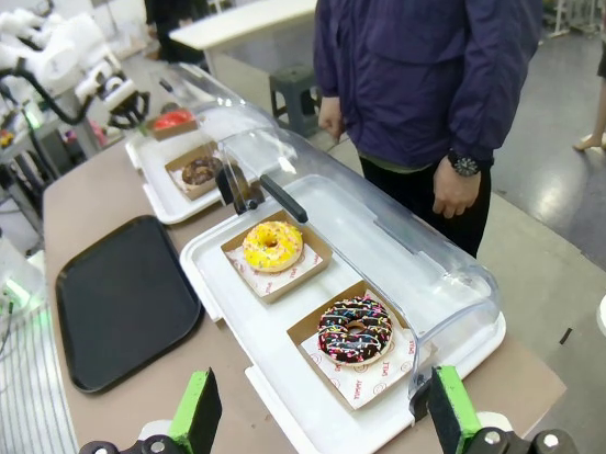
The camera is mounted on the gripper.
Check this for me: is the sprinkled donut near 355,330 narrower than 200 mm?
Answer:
Yes
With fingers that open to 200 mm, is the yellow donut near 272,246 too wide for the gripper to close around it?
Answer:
No
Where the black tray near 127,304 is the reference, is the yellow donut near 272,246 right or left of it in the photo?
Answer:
right
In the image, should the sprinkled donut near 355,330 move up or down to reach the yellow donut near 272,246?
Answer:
up
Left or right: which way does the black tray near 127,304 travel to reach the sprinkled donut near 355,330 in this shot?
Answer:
right
